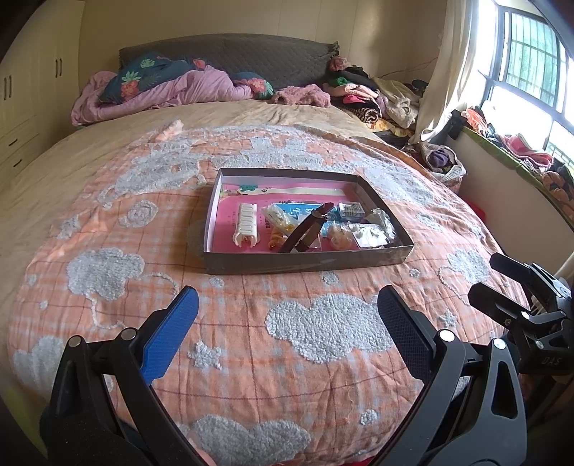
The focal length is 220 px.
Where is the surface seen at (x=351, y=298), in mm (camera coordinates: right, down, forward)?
(84, 91, 269)

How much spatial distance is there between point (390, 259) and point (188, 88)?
4.920ft

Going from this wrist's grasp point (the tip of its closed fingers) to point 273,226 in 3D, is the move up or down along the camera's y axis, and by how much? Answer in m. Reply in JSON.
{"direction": "up", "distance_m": 0.037}

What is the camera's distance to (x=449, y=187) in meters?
1.270

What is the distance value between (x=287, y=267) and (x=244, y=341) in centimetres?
10.7

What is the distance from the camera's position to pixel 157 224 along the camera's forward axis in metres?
0.316

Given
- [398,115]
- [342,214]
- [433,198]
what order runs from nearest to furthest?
[342,214], [433,198], [398,115]

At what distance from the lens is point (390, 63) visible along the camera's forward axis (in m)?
1.741

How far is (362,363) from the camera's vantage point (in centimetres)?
20.0

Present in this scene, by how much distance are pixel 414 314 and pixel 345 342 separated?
16.9cm

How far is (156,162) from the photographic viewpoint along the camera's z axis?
18.91 inches

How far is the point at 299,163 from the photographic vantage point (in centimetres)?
55.2

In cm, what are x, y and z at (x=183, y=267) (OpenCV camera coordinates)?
(-13.3, 5.1, 26.0)

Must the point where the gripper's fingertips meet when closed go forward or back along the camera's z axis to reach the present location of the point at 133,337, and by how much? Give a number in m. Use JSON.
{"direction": "back", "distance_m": 0.071}

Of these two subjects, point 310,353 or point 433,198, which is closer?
point 310,353

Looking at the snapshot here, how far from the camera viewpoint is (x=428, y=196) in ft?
1.702

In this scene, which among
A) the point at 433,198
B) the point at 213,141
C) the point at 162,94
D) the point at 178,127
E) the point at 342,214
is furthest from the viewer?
the point at 162,94

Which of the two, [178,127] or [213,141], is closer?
[213,141]

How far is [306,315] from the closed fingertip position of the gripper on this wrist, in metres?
0.133

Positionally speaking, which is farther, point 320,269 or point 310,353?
point 320,269

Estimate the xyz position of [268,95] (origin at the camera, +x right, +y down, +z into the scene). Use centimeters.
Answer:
(-12.7, -95.9, 138.2)

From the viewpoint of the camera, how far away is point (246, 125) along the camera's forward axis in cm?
79.4

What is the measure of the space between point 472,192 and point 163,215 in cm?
201.3

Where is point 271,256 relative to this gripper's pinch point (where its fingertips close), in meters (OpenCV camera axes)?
(-0.017, -0.002, 0.126)

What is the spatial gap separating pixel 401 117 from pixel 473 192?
863mm

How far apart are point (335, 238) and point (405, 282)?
130mm

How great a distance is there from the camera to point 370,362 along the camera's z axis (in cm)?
20.1
